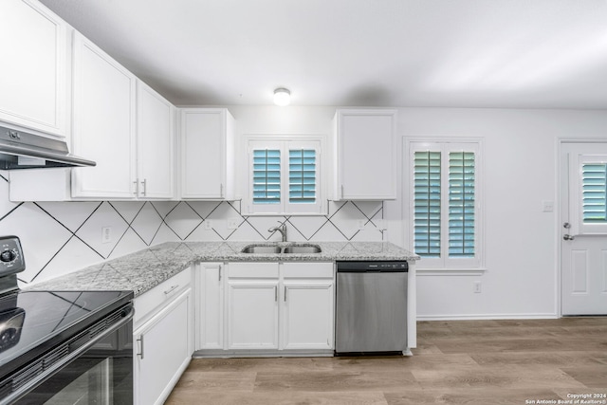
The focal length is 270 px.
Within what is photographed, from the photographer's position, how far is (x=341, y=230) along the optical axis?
9.87ft

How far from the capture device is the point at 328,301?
227cm

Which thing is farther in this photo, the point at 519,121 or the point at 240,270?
the point at 519,121

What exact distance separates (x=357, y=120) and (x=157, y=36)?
1.71 meters

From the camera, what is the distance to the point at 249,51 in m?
1.95

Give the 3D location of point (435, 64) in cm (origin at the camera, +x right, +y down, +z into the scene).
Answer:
(104, -108, 215)

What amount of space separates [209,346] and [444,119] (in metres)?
3.28

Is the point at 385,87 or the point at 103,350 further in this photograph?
the point at 385,87

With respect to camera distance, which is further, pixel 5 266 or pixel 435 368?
pixel 435 368

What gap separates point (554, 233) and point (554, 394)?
6.26 feet

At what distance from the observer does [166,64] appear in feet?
7.03

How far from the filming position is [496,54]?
1.99m

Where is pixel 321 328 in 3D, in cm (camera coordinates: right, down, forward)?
(15, 105, 227)

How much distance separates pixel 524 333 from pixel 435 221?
137 centimetres

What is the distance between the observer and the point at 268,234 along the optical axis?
2984 millimetres

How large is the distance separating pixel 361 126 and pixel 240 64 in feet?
3.96

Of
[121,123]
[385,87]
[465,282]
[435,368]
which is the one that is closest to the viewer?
[121,123]

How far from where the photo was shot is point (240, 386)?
1.96 metres

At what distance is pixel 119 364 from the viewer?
1256mm

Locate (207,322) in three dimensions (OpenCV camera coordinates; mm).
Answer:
(-796, 988, 2260)

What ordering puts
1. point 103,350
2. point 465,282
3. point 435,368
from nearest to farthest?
point 103,350 < point 435,368 < point 465,282

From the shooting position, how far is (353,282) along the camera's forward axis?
2.25 m

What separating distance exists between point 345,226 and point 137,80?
2261mm
